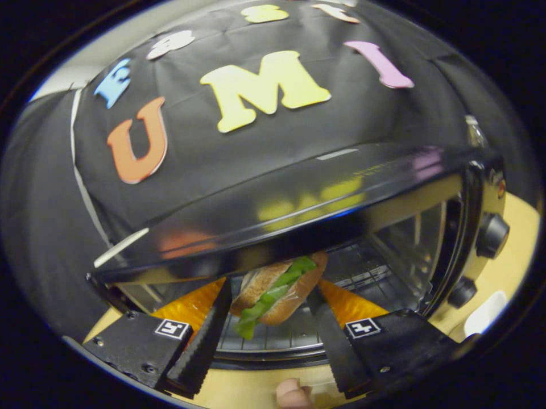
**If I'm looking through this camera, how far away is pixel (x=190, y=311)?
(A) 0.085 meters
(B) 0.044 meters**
(A) 0.085 meters

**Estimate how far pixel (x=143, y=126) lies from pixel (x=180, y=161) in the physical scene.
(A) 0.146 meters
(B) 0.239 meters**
(B) 0.239 meters

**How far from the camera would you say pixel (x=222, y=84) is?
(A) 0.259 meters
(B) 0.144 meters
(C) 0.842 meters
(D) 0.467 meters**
(D) 0.467 meters

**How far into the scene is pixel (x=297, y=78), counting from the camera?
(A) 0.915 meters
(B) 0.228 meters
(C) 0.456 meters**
(C) 0.456 meters

